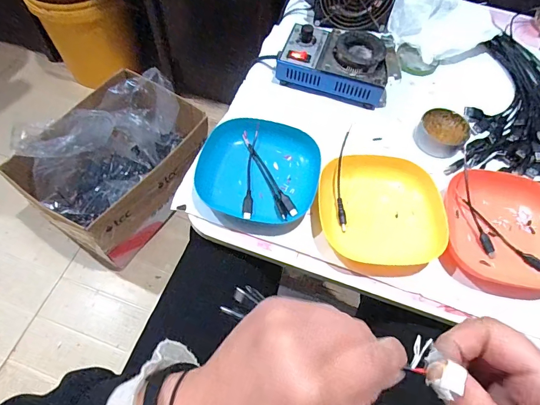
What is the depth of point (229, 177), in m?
0.440
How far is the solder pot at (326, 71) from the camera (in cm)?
53.4
